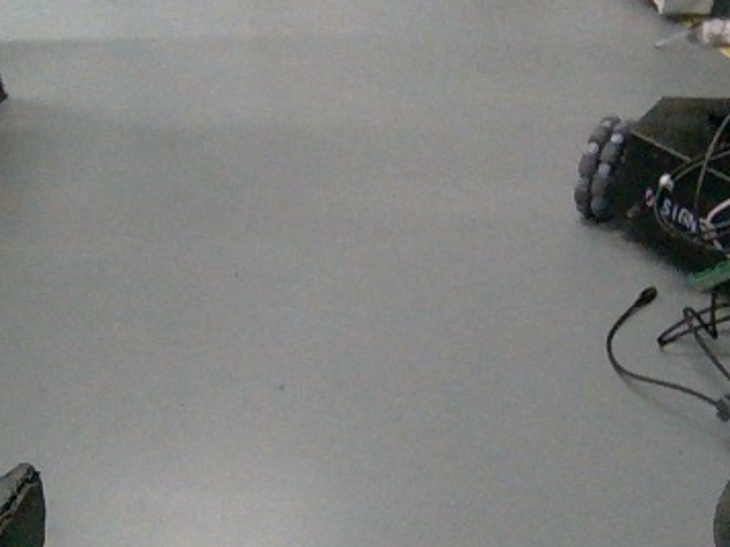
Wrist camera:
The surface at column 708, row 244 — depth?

about 41.1 in

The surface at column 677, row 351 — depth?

about 39.4 in

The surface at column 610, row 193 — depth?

about 47.7 in

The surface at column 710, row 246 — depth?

about 41.4 in

